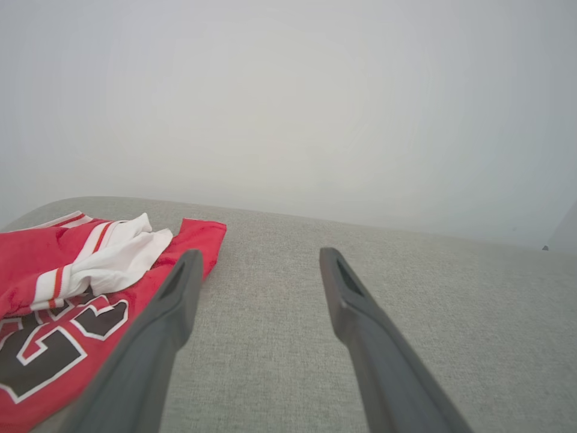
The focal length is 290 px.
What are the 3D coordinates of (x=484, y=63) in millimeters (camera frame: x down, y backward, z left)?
(-267, -536, -340)

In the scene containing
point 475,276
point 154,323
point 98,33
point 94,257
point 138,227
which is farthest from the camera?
point 98,33

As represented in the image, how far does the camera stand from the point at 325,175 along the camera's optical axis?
0.621 m

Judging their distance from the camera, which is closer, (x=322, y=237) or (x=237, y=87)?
(x=322, y=237)

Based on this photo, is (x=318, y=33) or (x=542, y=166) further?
(x=542, y=166)

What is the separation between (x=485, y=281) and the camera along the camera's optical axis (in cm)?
36.4

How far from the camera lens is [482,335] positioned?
28.2 cm

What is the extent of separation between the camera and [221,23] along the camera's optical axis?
0.488 meters

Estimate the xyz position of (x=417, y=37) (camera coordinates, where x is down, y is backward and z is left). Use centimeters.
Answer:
(-30.0, -51.3, -21.5)

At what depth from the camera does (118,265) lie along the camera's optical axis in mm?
231

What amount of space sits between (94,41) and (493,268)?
0.716 metres

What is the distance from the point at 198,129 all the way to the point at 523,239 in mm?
774

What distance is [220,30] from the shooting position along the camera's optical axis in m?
0.493

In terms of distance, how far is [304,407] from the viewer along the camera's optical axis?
198 millimetres

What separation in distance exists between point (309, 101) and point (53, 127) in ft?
1.663

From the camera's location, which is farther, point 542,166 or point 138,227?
point 542,166

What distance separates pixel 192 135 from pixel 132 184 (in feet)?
0.586

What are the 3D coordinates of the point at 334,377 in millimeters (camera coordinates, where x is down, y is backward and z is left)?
(122, -220, -35)

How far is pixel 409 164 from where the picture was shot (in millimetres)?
617

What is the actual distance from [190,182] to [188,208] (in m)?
0.203

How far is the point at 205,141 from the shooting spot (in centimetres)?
57.7

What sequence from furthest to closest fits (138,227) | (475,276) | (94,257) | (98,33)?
1. (98,33)
2. (475,276)
3. (138,227)
4. (94,257)

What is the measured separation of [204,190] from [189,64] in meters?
0.239
